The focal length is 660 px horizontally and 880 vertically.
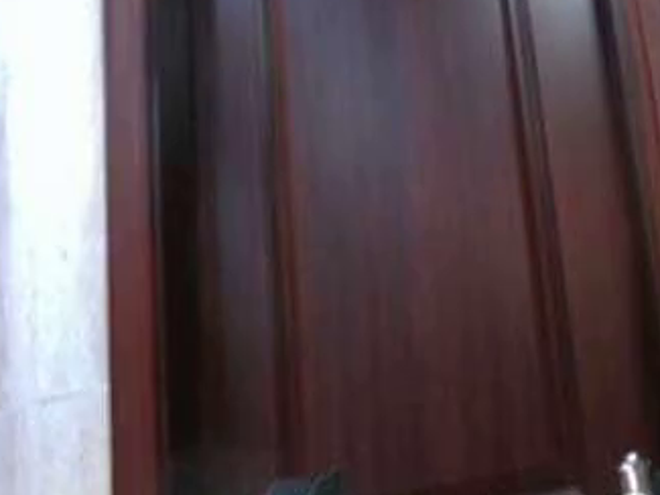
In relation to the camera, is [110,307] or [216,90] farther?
[216,90]

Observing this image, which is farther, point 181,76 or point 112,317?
point 181,76

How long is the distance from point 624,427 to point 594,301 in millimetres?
142

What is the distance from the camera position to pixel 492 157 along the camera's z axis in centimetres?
101.0

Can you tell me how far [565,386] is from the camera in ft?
2.986

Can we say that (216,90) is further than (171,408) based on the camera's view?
Yes

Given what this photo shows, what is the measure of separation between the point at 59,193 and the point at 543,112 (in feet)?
2.445

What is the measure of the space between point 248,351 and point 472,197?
39.1 cm

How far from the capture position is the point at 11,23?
1.206m

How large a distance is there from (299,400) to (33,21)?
2.082 feet

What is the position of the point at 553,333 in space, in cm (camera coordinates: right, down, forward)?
(32.6, 9.4, 92.9)

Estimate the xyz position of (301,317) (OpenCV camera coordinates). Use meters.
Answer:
(-0.039, 0.081, 1.066)

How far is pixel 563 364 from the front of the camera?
916 millimetres

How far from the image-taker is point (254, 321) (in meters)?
1.086

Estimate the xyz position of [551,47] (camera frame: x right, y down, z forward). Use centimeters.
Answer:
(34.8, -23.9, 100.6)

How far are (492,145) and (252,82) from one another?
1.374 ft

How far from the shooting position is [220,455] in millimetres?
1050

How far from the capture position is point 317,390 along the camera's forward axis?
1.036 m

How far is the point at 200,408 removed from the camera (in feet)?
3.458

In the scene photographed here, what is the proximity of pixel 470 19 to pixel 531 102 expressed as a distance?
15.1 cm

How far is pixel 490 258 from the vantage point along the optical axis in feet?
3.221
